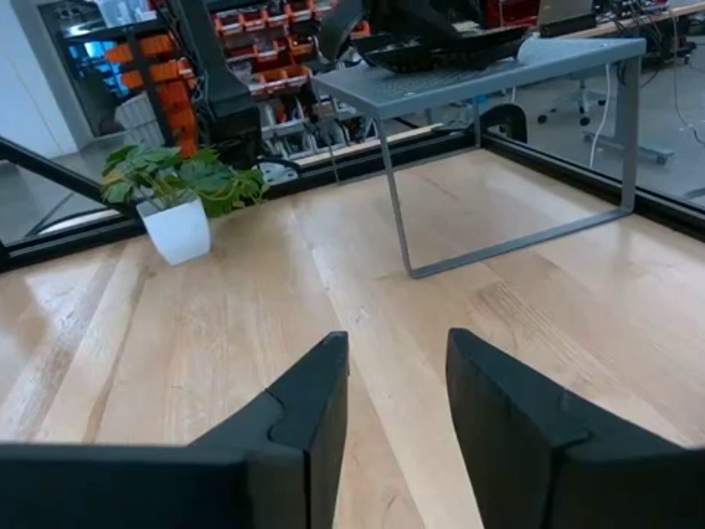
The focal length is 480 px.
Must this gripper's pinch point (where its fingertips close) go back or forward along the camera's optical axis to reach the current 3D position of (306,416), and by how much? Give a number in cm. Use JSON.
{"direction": "back", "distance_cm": 4.4}

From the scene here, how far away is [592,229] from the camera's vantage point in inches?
17.34

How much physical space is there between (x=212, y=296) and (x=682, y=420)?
0.38 meters

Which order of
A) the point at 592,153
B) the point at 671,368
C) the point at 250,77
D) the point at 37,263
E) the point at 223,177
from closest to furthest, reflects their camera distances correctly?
the point at 671,368, the point at 223,177, the point at 37,263, the point at 250,77, the point at 592,153

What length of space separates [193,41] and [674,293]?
0.59m

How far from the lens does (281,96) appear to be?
6.827 feet

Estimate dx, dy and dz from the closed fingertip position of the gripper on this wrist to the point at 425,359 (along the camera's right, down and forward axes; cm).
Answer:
(4.1, 4.6, 21.9)

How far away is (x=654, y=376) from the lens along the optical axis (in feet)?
0.91

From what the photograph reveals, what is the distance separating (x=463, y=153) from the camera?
71.1 centimetres

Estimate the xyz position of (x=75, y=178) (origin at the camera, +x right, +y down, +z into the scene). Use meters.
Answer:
(-0.372, -0.115, 0.630)

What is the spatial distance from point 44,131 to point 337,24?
4476 millimetres

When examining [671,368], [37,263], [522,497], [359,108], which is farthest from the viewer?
[37,263]

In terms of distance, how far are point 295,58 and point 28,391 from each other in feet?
6.30

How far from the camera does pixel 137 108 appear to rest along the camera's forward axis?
8.051 feet

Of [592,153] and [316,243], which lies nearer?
[316,243]

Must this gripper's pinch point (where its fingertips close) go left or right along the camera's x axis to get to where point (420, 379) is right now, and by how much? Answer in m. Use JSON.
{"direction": "right", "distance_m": 0.035}

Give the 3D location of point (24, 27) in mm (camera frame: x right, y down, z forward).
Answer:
(-2560, -1848, 3643)

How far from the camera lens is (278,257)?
20.41 inches

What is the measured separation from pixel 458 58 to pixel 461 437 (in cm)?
40.3

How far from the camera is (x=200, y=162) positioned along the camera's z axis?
0.54 metres

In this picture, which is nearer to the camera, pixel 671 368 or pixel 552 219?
pixel 671 368

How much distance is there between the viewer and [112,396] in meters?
0.36

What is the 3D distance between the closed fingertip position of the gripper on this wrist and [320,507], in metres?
0.05

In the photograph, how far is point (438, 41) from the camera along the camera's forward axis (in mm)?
409

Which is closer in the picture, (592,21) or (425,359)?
(425,359)

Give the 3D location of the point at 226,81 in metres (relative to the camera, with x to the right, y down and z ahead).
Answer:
(-0.166, -0.241, 0.623)

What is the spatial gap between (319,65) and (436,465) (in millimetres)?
2041
